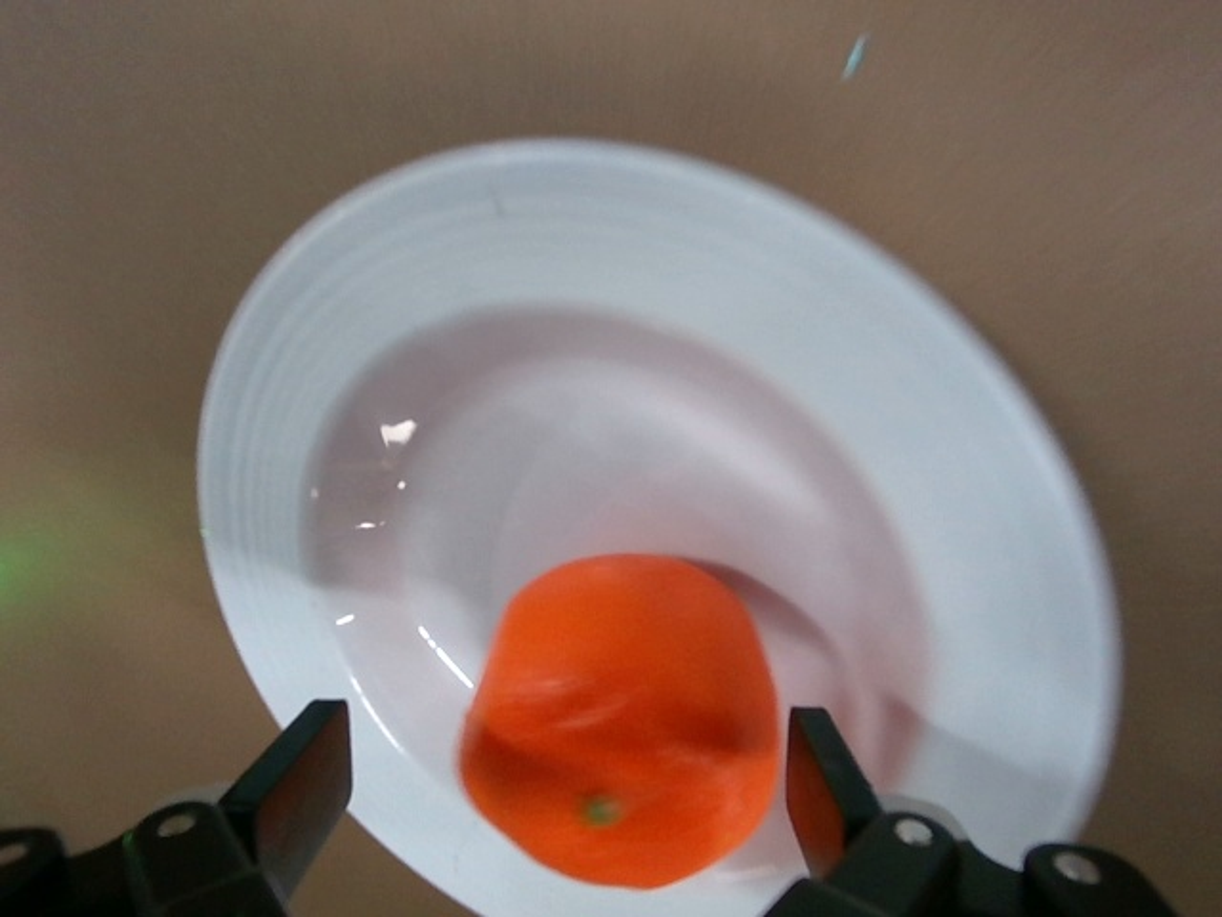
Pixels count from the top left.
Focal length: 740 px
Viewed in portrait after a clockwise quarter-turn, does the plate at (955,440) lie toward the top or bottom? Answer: bottom
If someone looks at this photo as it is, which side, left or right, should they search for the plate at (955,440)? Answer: right
